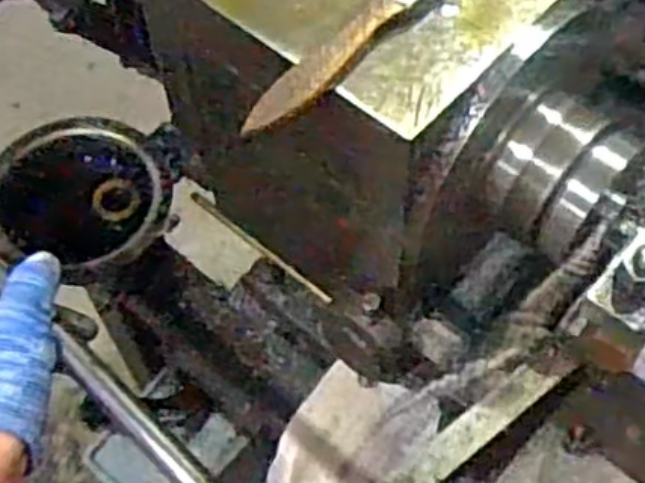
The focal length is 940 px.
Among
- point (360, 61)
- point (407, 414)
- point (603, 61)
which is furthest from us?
point (603, 61)

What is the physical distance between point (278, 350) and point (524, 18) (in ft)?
1.102

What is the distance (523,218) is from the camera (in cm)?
44.5

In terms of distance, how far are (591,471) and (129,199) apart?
39.6cm

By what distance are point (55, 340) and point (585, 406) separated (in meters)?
0.280

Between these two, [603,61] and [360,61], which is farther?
[603,61]

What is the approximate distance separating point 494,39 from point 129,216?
1.182 feet

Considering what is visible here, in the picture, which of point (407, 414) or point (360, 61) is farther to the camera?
point (407, 414)

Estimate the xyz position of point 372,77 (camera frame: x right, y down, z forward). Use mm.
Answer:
(21, -69, 403)

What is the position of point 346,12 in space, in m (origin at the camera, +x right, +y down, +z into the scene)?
(0.011, -0.102, 0.427)

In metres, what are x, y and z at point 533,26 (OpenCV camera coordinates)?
(0.092, -0.094, 0.418)

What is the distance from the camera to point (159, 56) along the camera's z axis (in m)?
0.513

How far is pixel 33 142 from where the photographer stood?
688mm

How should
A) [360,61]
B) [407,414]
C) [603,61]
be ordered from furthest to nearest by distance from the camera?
[603,61]
[407,414]
[360,61]

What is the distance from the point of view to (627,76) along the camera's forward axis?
2.210 ft

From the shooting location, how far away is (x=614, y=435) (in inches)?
17.98

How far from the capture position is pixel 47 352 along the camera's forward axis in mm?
507

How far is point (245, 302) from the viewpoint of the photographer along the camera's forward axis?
0.690m

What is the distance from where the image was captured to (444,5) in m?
0.417

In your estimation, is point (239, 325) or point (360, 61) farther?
point (239, 325)

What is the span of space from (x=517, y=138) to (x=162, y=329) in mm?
347

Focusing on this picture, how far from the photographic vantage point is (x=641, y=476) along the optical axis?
0.452m
